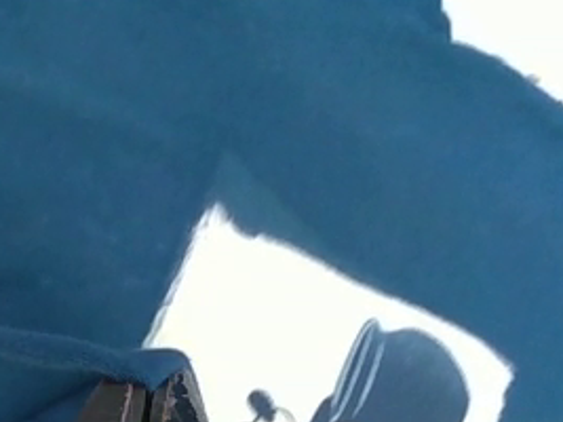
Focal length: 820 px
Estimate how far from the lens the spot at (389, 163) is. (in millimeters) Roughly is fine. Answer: 364 millimeters
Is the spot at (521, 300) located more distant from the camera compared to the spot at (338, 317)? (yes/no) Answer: yes
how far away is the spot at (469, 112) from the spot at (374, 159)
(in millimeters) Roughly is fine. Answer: 57 millimeters
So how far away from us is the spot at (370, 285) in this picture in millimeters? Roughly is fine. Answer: 361 millimeters
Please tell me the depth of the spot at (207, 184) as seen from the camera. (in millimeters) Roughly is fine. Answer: 320 millimeters
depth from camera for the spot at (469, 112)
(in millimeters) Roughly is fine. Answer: 386 millimeters
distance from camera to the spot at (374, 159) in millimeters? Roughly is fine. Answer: 360 millimeters
